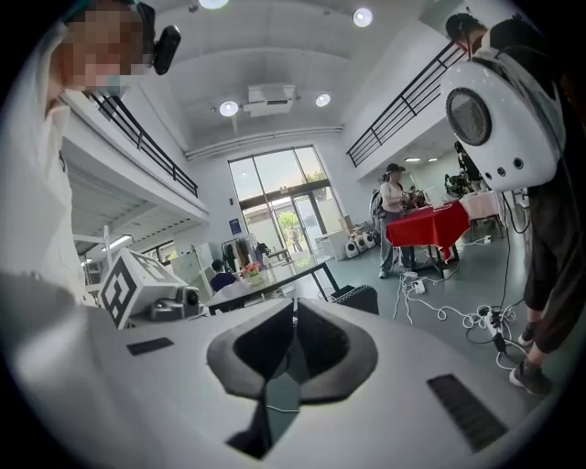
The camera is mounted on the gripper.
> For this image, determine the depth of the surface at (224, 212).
That's 4.19 m.
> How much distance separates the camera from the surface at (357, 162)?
The surface at (357, 162) sits about 5.11 m away.
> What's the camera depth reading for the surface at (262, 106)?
Close to 3.46 m.
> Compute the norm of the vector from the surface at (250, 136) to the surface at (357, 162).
Close to 4.30 m.
